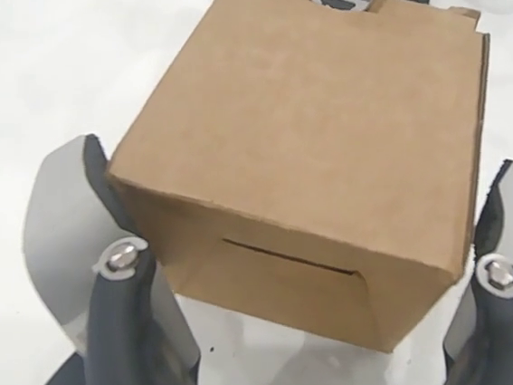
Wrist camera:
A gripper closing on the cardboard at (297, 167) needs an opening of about 8 centimetres.
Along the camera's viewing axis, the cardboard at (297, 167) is 10 centimetres out.
